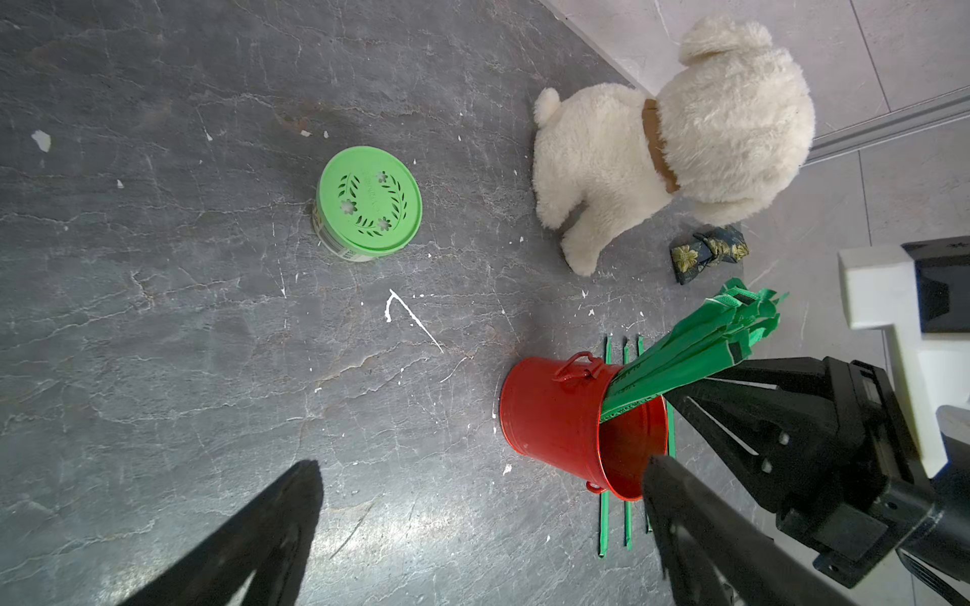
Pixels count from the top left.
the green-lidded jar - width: 6.7cm
